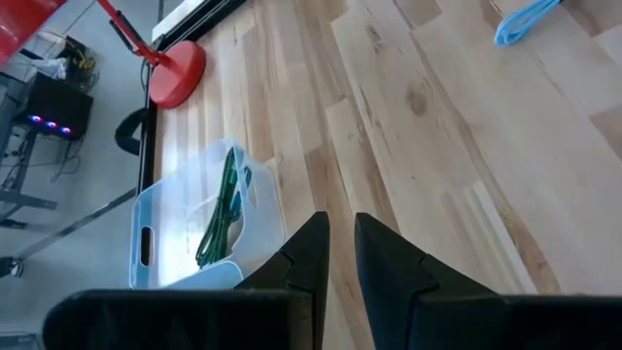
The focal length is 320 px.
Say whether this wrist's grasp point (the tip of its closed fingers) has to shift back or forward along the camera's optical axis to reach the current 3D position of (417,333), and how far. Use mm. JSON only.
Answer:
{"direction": "back", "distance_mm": 53}

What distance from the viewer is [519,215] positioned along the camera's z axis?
26.7 centimetres

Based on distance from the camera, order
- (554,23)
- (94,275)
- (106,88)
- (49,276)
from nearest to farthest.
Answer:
(554,23) → (94,275) → (49,276) → (106,88)

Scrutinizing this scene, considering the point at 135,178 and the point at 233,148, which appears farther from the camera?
the point at 135,178

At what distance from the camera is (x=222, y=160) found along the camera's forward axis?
502 mm

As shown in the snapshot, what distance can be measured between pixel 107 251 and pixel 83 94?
2.168 metres

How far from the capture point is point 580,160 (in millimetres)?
256

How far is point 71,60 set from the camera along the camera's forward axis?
12.930 ft

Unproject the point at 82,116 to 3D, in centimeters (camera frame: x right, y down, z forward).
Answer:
(-256.9, -68.5, 346.4)

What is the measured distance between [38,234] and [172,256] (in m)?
3.808

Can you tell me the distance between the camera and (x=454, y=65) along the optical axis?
34.4 cm

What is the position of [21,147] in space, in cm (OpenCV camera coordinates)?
(-305.1, -32.0, 326.2)

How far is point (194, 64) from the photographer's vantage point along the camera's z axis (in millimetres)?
618

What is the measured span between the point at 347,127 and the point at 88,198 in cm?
330.2

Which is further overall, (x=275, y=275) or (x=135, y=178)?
(x=135, y=178)

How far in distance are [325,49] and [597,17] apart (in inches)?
11.92

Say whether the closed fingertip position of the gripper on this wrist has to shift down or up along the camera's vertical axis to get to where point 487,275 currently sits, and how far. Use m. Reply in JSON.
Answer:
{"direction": "down", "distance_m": 0.064}

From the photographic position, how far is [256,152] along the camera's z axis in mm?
468

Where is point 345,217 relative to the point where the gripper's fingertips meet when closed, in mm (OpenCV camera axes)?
(26, 25, 244)

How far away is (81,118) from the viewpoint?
3447 mm

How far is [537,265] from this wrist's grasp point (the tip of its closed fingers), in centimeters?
22.5

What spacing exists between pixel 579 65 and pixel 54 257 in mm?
3772

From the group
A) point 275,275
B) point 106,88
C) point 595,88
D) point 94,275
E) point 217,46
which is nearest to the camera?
point 275,275

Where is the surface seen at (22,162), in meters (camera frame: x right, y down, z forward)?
(-3.015, -0.155, 3.234)

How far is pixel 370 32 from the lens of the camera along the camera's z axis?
42.5 cm

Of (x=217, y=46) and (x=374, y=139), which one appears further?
(x=217, y=46)

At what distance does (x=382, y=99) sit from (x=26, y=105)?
4.018 meters
